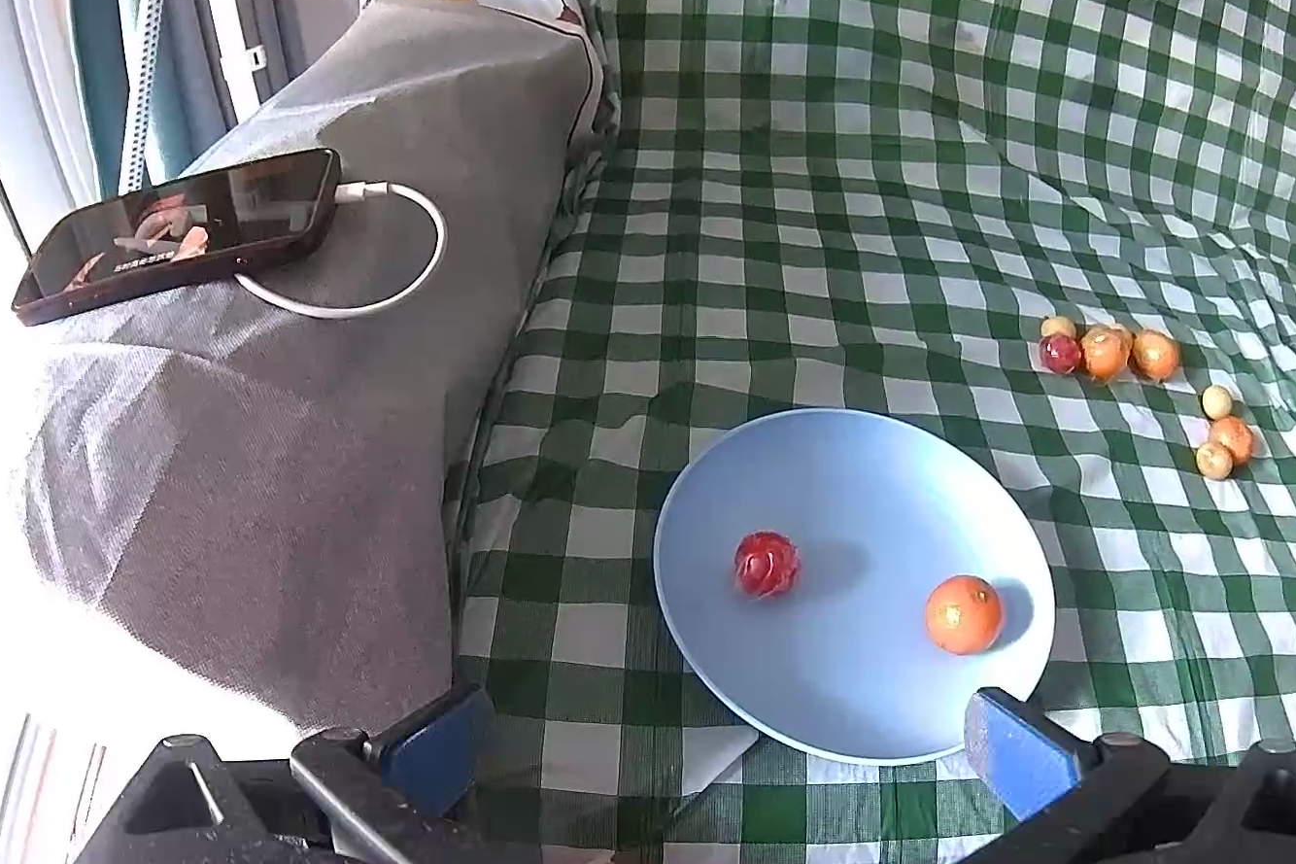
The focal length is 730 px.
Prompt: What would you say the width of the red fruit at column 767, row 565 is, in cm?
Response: I'd put it at 3.0 cm.

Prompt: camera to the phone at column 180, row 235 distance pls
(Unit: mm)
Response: 212 mm.

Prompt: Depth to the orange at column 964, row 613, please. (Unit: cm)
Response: Around 31.7 cm.

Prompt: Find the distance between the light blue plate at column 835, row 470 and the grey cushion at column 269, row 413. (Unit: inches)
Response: I'd say 10.9 in.

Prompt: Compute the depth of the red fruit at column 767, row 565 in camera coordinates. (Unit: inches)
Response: Close to 12.8 in.

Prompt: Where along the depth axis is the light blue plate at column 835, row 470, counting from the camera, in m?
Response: I'd estimate 0.384 m.

